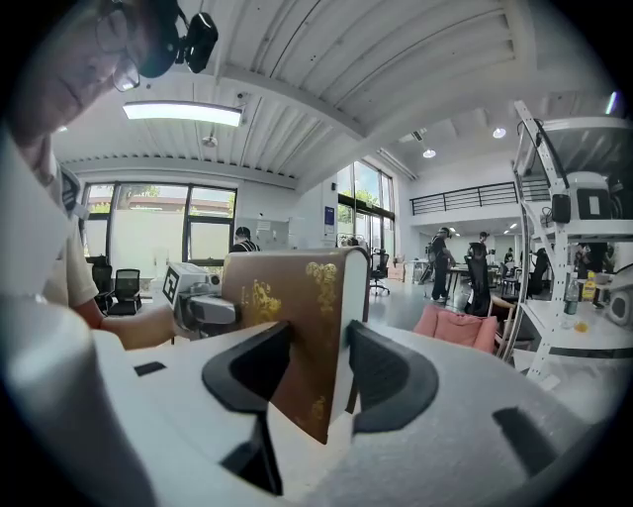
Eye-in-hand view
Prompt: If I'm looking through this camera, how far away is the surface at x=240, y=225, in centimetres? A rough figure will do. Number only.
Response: 223

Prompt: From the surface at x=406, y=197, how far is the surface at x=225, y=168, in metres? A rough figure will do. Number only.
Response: 7.18

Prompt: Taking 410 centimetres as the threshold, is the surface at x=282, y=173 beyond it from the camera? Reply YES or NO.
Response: NO

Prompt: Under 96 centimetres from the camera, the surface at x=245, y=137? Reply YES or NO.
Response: NO

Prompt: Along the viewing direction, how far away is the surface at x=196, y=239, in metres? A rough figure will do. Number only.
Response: 2.42

